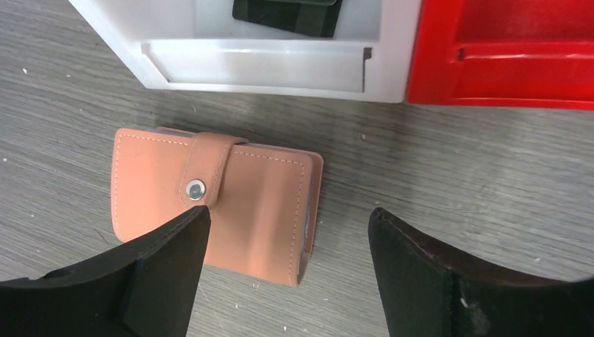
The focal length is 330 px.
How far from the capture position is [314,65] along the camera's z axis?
0.413 ft

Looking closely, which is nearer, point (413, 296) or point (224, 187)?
point (413, 296)

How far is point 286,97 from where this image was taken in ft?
0.566

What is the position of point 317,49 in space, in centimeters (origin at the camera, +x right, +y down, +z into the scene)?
(0.7, -4.3, 12.0)

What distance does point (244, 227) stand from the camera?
15.7cm

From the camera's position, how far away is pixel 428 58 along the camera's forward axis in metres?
0.107

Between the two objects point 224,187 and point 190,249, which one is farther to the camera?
point 224,187

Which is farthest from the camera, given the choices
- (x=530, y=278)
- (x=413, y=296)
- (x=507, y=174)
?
(x=507, y=174)

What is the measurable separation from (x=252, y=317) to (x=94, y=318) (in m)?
0.165

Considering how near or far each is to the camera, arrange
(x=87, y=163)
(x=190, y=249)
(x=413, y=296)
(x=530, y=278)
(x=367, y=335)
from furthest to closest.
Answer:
(x=87, y=163) > (x=367, y=335) > (x=190, y=249) > (x=413, y=296) > (x=530, y=278)

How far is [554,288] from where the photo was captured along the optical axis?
0.044 metres

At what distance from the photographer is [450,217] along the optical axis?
0.166 m

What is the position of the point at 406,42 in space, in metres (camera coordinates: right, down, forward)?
(0.034, -0.039, 0.103)

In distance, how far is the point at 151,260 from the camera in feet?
0.292

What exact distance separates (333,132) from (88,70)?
157mm

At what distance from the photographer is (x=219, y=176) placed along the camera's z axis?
15.3cm

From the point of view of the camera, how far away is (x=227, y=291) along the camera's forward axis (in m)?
0.213

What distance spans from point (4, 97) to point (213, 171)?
7.32 inches

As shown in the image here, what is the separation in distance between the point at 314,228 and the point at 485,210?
0.086 metres

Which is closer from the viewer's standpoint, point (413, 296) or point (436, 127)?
point (413, 296)

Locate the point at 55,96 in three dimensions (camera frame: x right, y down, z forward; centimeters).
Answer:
(-15.9, -4.7, 21.3)

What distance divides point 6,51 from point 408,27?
0.256 metres

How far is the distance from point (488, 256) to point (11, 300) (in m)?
0.184
